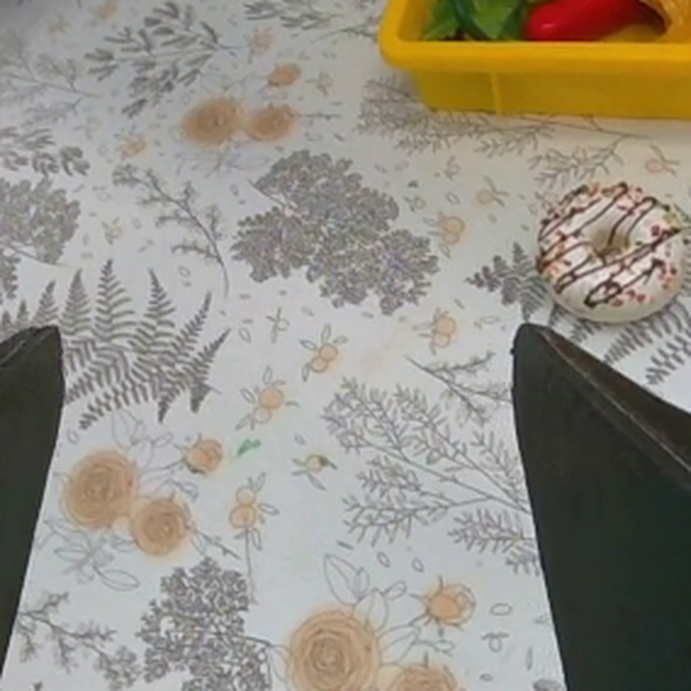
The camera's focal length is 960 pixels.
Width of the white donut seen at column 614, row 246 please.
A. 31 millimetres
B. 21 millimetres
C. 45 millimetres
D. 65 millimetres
D. 65 millimetres
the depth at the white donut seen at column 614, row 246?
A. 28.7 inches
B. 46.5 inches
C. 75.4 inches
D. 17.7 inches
D. 17.7 inches
